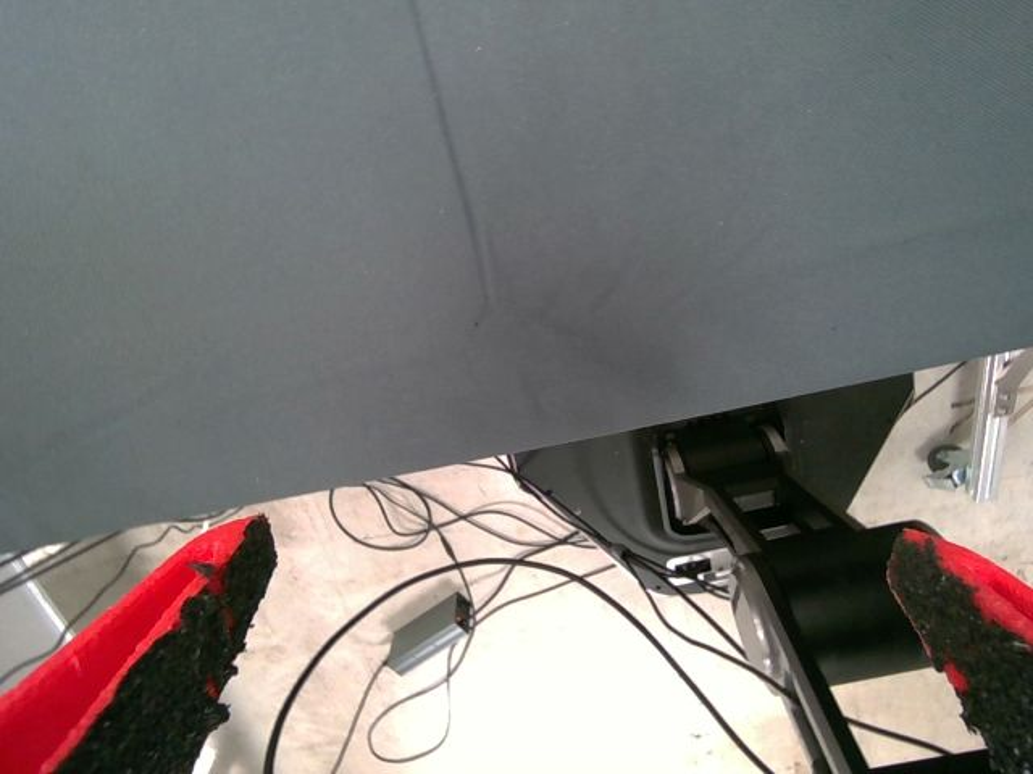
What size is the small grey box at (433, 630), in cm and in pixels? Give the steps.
Real size ≈ 27.6 cm
Edge pixels: (386, 660), (470, 608)
Size in pixels = √((470 − 386)² + (660 − 608)²) = 99 px
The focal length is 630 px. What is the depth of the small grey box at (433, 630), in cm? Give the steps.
Distance from the camera = focal length × real size / size in pixels = 630 × 27.6 / 99 = 175.6 cm
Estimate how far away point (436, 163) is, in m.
0.25
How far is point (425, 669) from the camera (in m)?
1.76
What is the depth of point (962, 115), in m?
0.25
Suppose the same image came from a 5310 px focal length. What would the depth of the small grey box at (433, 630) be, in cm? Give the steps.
Distance from the camera = focal length × real size / size in pixels = 5310 × 27.6 / 99 = 1480.4 cm
